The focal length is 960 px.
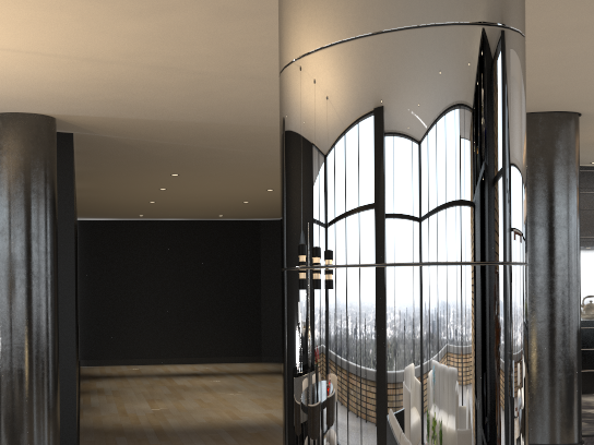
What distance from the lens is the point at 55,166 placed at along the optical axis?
7229mm

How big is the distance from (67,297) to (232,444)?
210 centimetres

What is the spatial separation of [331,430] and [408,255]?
526mm

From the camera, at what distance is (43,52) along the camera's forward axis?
5.29 meters

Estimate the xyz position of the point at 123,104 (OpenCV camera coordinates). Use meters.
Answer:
(-1.22, -0.83, 6.79)

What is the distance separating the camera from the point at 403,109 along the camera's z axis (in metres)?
2.48

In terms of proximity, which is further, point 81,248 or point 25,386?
point 81,248

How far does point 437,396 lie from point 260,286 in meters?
16.0

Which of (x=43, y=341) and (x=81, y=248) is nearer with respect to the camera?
(x=43, y=341)

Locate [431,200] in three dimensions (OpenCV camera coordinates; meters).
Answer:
(0.33, -0.05, 2.44)

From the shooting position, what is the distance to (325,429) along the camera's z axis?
2.59 meters

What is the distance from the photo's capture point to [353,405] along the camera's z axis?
8.26 feet

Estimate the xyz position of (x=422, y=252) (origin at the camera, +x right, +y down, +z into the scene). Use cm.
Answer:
(31, 8, 244)

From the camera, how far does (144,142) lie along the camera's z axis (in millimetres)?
8559

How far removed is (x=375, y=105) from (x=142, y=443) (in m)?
6.82

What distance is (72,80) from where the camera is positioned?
19.6ft

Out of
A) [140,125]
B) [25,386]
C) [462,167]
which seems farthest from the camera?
[140,125]

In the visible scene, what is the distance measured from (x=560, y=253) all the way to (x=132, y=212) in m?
9.97

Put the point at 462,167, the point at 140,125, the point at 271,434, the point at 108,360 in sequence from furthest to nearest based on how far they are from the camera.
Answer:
1. the point at 108,360
2. the point at 271,434
3. the point at 140,125
4. the point at 462,167

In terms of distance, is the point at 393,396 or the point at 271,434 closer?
the point at 393,396

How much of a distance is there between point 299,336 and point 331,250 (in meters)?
0.29

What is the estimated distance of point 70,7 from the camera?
4.46m

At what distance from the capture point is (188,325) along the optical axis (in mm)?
18014
